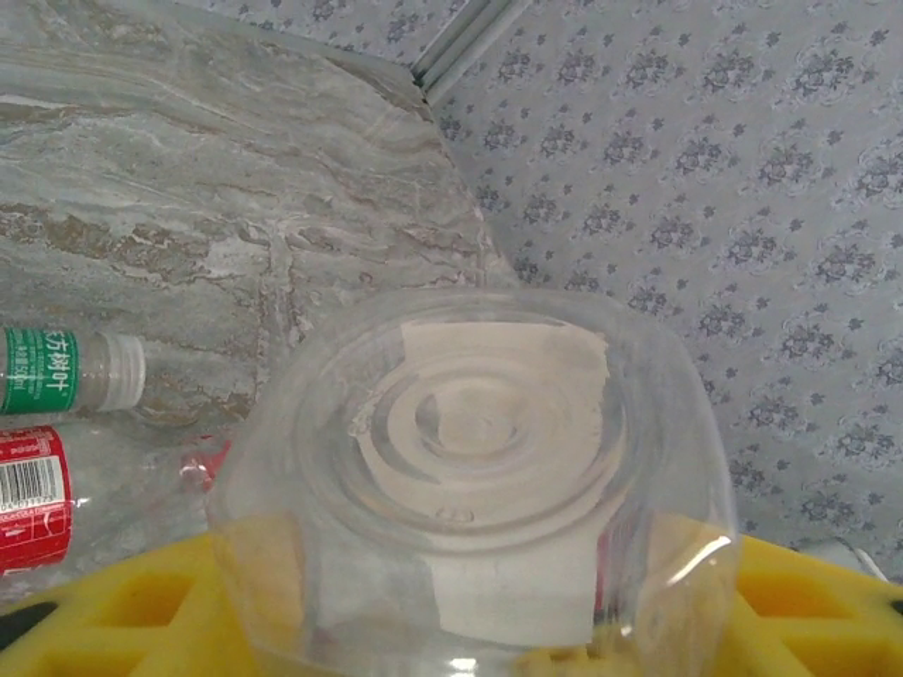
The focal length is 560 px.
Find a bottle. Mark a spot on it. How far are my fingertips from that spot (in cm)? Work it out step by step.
Where the fingertips would meet: at (466, 547), depth ~ 9.3 cm
Bottle: at (54, 370), depth ~ 25.4 cm
Ahead = object depth - fingertip depth = 25.4 - 9.3 = 16.1 cm
Right of the fingertips ~ -18.9 cm
Down from the fingertips ~ -2.1 cm
Distance = sqrt(ahead**2 + right**2 + down**2) = sqrt(16.1**2 + (-18.9)**2 + (-2.1)**2) = 24.9 cm
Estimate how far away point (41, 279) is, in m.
0.31
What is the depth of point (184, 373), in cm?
34.6
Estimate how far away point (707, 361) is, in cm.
63.9
